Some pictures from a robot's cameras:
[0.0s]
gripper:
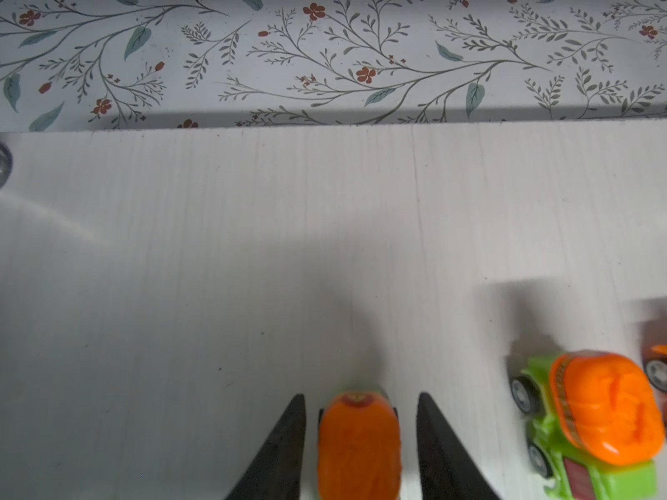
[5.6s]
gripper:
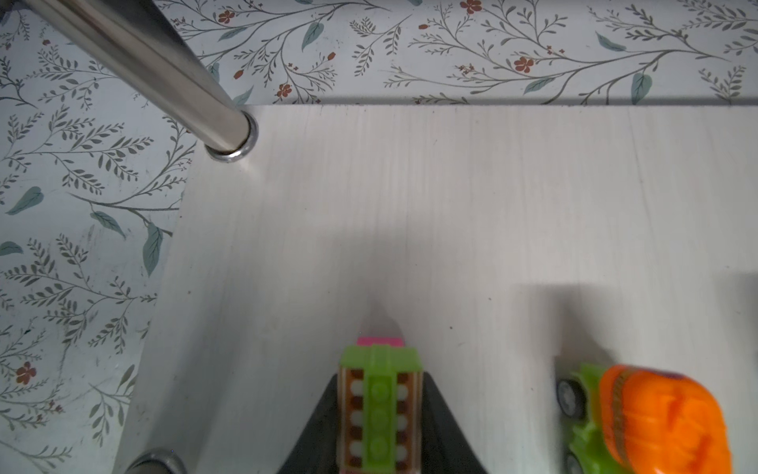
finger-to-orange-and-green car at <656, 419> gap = 8.1 cm
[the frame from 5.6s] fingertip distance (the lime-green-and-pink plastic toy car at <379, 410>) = 1.7 cm
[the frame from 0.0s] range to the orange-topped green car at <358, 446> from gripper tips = 1.4 cm
